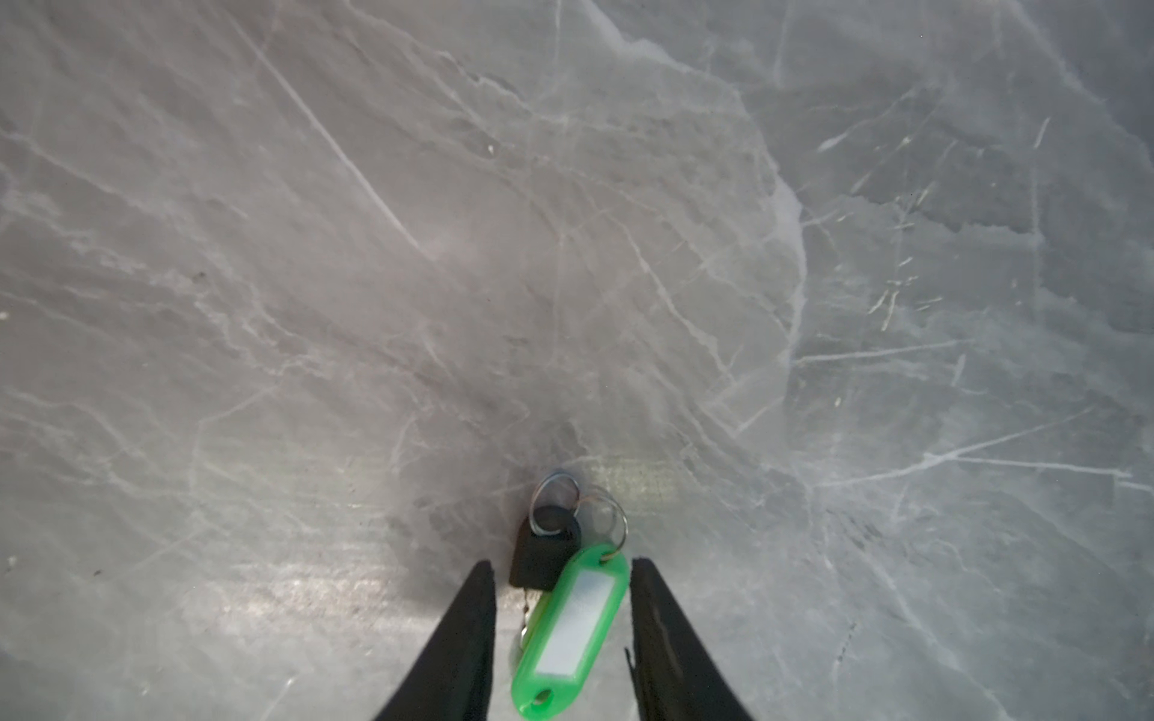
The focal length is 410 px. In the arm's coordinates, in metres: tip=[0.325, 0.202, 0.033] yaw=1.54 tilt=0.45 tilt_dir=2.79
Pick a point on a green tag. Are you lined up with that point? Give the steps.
Green tag: at (574, 623)
Spot straight below the gripper: (550, 545)
Offset right in the picture ~ 0.006 m
Offset up in the picture ~ -0.017 m
Picture right, in the arm's axes = (cos(yaw), sin(yaw)) = (cos(1.54), sin(1.54)) = (0.031, 1.000)
Picture up, in the arm's axes = (-sin(yaw), cos(yaw)) = (-1.000, 0.031)
Move = offset right * picture right + offset up * picture up = 0.006 * (0.031, 1.000) + (-0.017) * (-1.000, 0.031) = (0.017, 0.005) m
Target = tip + move = (0.325, 0.202) + (0.017, 0.005) = (0.342, 0.207) m
Distance to move = sqrt(0.017**2 + 0.005**2) = 0.018 m
Lined up (within 0.02 m)? 0.018 < 0.02, so yes
